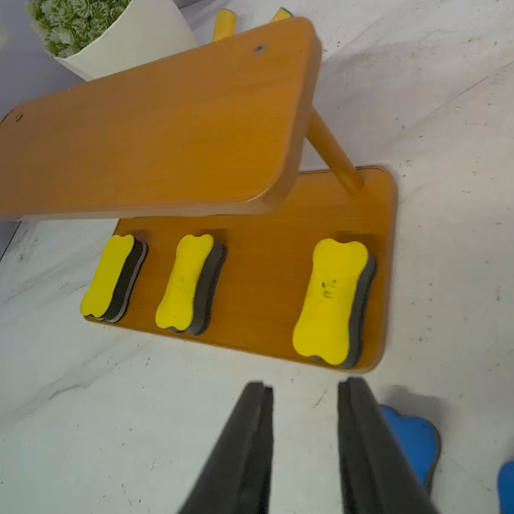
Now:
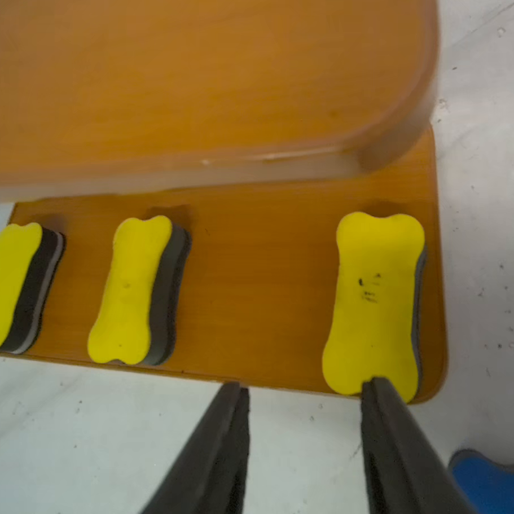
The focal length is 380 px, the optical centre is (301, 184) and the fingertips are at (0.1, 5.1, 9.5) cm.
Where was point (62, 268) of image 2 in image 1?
[144, 267]
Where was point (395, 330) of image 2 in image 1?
[339, 317]
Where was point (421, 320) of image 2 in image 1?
[366, 316]
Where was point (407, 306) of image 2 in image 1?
[349, 302]
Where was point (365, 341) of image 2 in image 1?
[320, 323]
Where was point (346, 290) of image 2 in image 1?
[313, 289]
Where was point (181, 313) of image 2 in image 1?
[215, 302]
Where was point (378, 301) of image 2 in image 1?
[332, 297]
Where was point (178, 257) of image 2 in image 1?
[216, 263]
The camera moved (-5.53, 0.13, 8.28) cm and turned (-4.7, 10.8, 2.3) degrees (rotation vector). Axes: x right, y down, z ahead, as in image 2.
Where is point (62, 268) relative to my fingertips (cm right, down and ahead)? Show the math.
Match in image 1: (144, 267)
Lens distortion: small, but non-square pixels can throw off triangulation
Depth ≈ 24.6 cm
Right of the camera ≈ -15.5 cm
Down from the camera ≈ 5.1 cm
From the fingertips = (right, down, depth) − fingertips = (-15.5, 5.1, 24.6) − (0.1, 5.1, 9.5) = (-15.6, 0.0, 15.1) cm
Between the fingers? no
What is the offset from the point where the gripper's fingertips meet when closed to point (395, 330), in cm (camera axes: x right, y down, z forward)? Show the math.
Match in image 1: (339, 317)
Lens distortion: small
Without the rotation = (339, 317) rotated by (4.7, -10.8, -2.3) degrees = (272, 282)
Parallax in x = 272 − 395 = -123 px
Pixels from centre = 272 − 301 = -29 px
Depth = (focal length × move right − pixels from centre × move ahead) / parallax = (380 × (-5.53) − (-29) × 8.28) / (-123) = (-2101.4 − (-240.12)) / (-123) = -1861.28 / (-123) = 15.1 cm
Right of the camera ≈ 3.8 cm
Down from the camera ≈ 5.4 cm
From the fingertips = (right, down, depth) − fingertips = (3.8, 5.4, 15.1) − (0.1, 5.1, 9.5) = (3.7, 0.3, 5.6) cm
Between the fingers? no
